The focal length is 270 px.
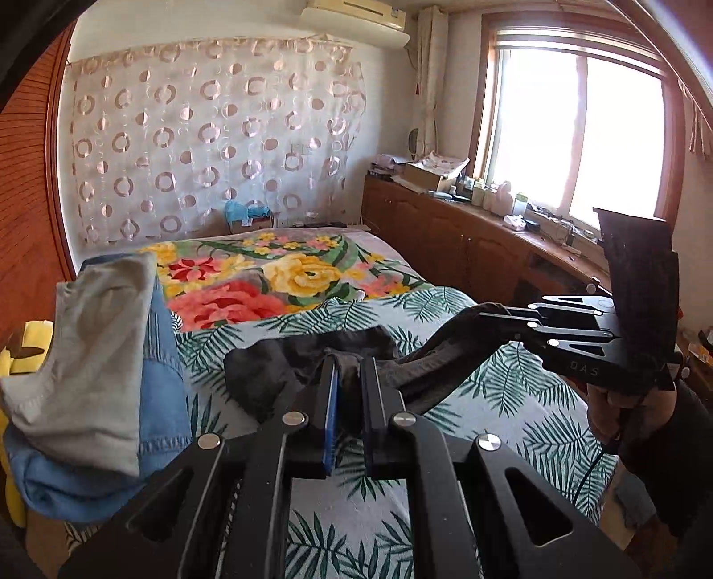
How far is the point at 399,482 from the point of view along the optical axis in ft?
0.691

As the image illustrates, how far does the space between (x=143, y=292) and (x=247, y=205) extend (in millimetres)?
1882

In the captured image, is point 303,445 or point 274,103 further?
point 274,103

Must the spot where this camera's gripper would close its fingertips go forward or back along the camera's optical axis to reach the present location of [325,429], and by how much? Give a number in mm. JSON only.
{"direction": "back", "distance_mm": 56}

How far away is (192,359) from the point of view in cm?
29.8

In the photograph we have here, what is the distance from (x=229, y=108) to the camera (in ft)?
4.627

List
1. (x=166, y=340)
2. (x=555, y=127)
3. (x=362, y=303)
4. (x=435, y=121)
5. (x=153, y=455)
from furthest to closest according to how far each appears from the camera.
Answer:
(x=435, y=121), (x=555, y=127), (x=362, y=303), (x=166, y=340), (x=153, y=455)

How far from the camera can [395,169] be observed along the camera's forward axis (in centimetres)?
194.9

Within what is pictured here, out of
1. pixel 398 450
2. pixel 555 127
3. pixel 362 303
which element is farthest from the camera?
pixel 555 127

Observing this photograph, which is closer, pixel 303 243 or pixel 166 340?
pixel 166 340

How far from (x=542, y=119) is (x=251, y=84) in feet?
6.468

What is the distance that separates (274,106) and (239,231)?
947mm

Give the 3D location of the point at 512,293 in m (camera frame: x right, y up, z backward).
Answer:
(0.862, 0.038, -1.277)

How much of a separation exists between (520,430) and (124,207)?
2.259m

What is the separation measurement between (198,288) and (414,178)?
1.600 m

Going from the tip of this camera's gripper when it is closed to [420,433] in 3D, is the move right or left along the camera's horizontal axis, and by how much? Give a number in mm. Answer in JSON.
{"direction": "right", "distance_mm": 20}

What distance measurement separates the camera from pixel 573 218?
1.229 metres

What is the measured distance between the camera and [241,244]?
4.010 ft

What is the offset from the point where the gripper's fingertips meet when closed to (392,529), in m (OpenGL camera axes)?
(0.037, -0.157, -0.040)

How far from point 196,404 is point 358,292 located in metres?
0.806

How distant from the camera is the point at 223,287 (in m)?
0.914

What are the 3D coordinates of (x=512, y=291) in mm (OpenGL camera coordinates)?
(861, 50, -1275)

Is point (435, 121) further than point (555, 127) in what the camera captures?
Yes

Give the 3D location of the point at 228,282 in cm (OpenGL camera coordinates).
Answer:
(-43.9, 6.7, -94.1)

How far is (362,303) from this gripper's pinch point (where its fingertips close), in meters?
0.315

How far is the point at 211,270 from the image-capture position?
99.8 centimetres

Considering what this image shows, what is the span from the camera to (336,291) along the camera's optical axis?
39.37 inches
